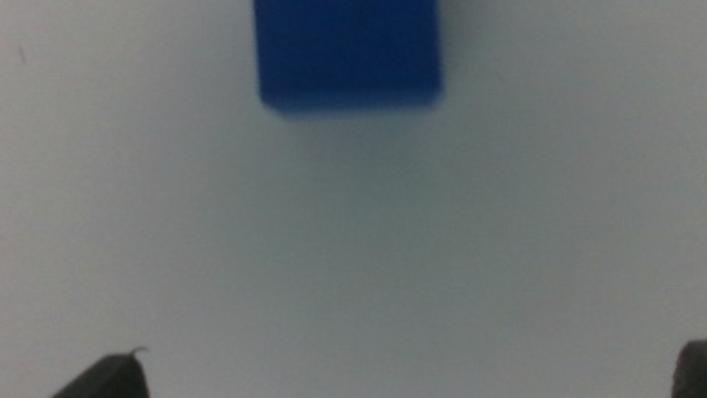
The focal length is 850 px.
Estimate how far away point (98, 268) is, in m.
0.28
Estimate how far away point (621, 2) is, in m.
0.28
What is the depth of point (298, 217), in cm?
28.1
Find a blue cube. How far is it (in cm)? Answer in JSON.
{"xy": [345, 4], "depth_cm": 22.7}
